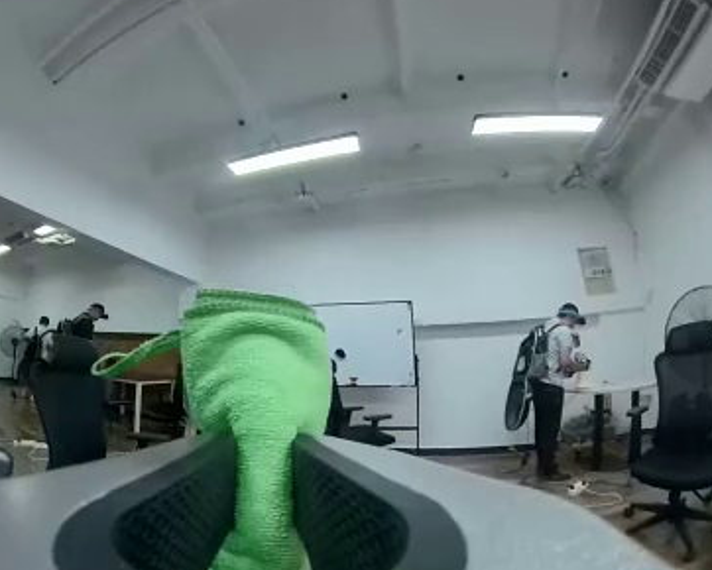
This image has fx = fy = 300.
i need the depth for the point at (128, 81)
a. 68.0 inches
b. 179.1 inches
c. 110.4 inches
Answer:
a
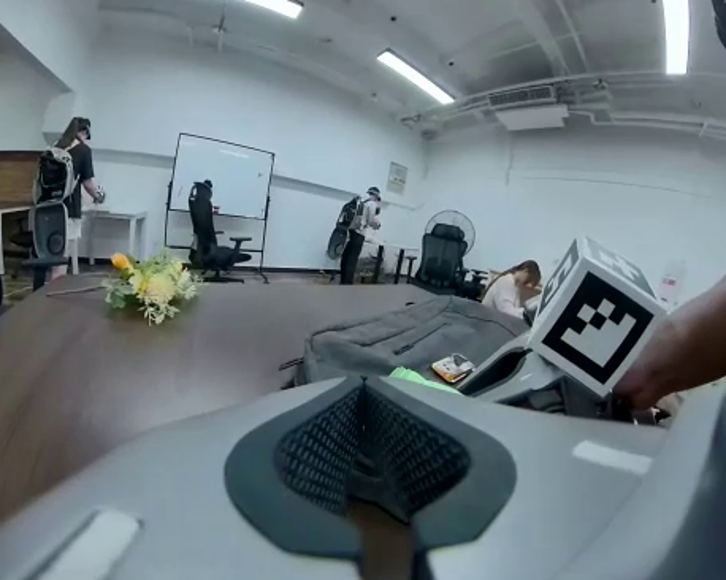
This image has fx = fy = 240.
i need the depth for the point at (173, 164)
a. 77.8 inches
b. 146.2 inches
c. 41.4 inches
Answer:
a
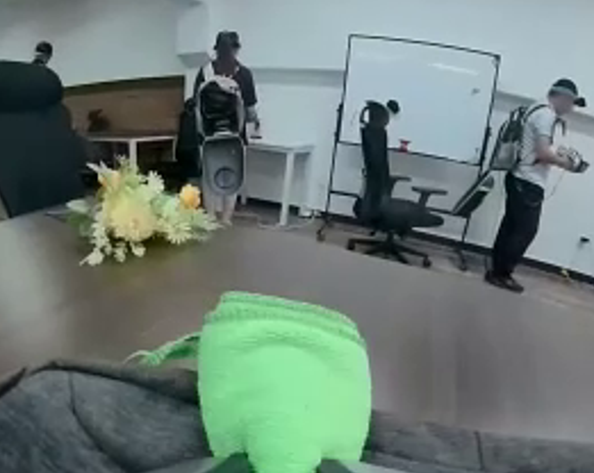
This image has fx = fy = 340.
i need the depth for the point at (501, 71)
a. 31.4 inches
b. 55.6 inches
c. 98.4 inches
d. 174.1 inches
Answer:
c
